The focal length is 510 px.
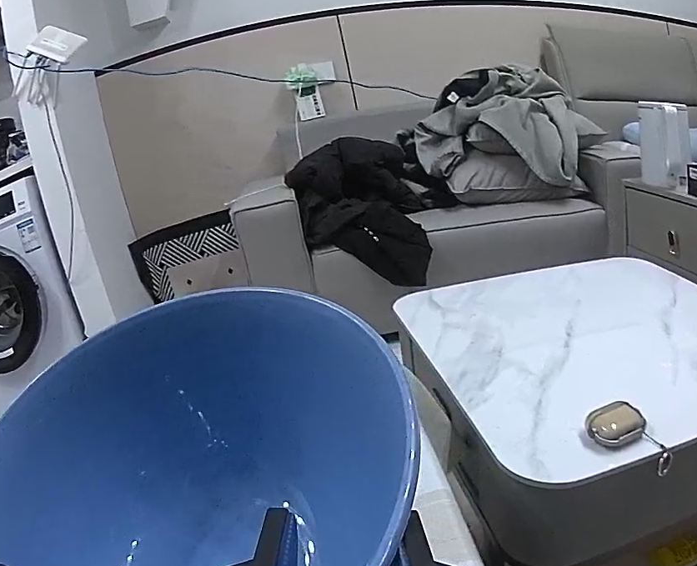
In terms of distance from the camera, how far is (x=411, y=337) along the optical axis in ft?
3.011

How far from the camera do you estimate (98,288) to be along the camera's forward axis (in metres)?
1.841

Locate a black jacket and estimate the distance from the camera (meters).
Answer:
[365, 215], 1.676 meters

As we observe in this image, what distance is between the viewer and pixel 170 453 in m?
0.216

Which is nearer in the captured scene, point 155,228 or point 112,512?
point 112,512

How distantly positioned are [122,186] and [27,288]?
31.69 inches

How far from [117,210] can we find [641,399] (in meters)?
2.225

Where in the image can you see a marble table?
(566, 358)

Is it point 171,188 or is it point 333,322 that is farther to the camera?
point 171,188

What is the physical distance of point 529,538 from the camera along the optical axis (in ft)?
1.761

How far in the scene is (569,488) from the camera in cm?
49.1

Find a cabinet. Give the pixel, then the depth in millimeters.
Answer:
(684, 233), 1165 millimeters

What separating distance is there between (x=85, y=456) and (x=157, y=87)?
240.4 centimetres

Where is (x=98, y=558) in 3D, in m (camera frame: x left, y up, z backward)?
(0.110, -0.114, -0.178)

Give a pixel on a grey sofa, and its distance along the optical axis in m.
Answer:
(448, 224), 1.719 m

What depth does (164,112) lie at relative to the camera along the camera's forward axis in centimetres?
226.4

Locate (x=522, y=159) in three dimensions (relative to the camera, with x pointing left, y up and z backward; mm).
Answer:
(-658, 499, -1862)

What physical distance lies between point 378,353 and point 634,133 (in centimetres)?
252.7

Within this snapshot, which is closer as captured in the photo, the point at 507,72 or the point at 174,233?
the point at 507,72

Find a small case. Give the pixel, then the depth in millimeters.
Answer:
(611, 425), 535 millimeters

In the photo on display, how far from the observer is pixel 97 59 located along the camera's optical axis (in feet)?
6.503

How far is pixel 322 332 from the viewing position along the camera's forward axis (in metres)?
0.196
